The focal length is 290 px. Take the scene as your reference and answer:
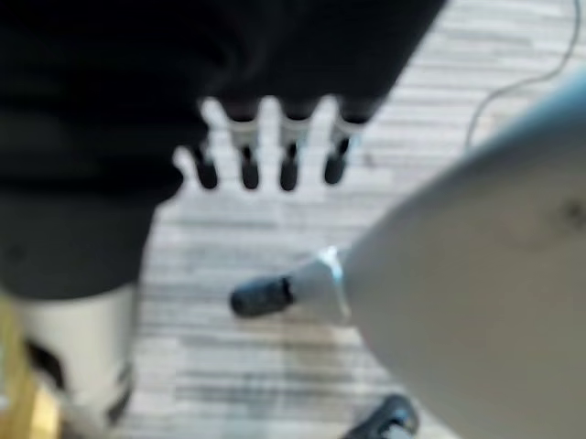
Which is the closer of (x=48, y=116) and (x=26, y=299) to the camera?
(x=48, y=116)

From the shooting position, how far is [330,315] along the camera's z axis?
8.57 inches

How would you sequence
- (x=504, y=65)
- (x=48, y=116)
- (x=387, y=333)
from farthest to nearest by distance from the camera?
1. (x=504, y=65)
2. (x=387, y=333)
3. (x=48, y=116)

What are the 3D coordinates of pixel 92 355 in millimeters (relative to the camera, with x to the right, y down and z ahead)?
(-65, 43, 102)

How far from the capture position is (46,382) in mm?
104

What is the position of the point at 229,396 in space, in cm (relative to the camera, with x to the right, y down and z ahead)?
(-8.9, 28.6, 50.9)

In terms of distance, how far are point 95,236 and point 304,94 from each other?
77mm

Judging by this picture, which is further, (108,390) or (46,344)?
(108,390)

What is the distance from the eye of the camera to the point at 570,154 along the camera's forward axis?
68 millimetres

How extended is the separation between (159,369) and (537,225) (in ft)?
1.914

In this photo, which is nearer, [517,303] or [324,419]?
[517,303]

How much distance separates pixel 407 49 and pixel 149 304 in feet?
1.908

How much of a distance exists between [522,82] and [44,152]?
3.049ft

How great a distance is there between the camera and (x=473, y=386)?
0.356 feet

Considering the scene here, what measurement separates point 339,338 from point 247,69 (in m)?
0.520

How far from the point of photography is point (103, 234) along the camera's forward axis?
89 mm

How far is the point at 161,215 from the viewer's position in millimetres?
589

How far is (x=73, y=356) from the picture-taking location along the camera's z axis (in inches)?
3.87

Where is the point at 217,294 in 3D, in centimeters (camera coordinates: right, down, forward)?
(-11.9, 11.6, 54.9)

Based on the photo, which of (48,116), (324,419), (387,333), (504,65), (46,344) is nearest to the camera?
(48,116)

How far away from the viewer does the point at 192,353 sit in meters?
0.526

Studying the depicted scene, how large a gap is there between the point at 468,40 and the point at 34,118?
0.929 metres

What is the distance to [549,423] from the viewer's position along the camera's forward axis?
90 mm
